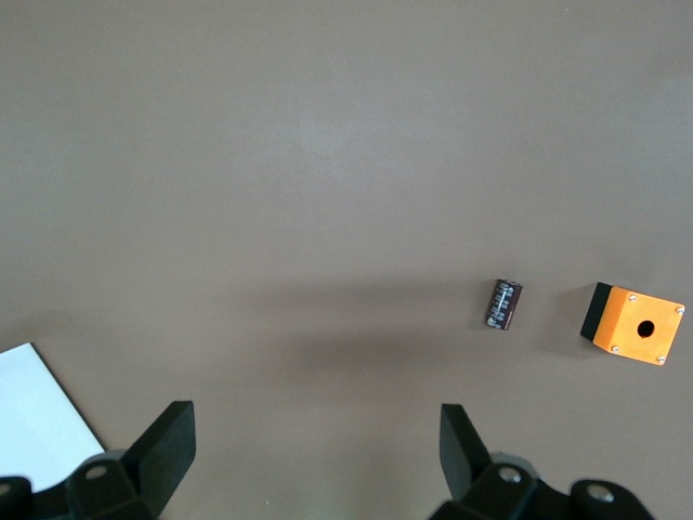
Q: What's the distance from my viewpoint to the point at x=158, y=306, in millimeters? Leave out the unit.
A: 564
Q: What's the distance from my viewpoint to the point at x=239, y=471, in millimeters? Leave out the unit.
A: 599
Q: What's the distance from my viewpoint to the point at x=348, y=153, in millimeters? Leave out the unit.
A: 532
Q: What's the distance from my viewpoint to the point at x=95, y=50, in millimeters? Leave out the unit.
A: 515
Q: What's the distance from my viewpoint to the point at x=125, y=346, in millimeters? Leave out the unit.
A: 572
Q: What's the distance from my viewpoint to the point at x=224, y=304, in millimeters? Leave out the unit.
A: 563
